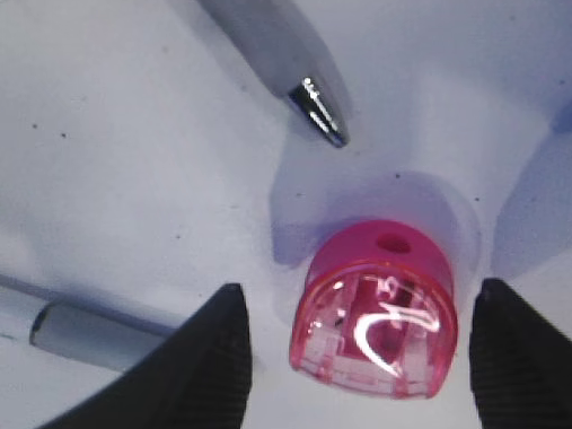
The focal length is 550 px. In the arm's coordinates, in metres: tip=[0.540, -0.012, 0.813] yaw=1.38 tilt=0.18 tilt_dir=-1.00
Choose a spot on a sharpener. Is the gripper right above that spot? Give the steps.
Sharpener: at (377, 321)
Spot straight below the gripper: (356, 296)
Gap right in the picture ≈ 0.005 m
Gap up in the picture ≈ -0.004 m
Picture right, in the arm's axes = (cos(yaw), sin(yaw)) = (cos(1.38), sin(1.38)) = (0.190, 0.982)
Picture up, in the arm's axes = (-sin(yaw), cos(yaw)) = (-0.982, 0.190)
Move = gap right × picture right + gap up × picture up = 0.005 × (0.190, 0.982) + (-0.004) × (-0.982, 0.190) = (0.005, 0.004) m
New position = tip + move = (0.540, -0.012) + (0.005, 0.004) = (0.545, -0.008) m
Length of the move = √(0.005² + 0.004²) = 0.006 m
Lined up (within 0.02 m)? 0.006 < 0.02, so yes
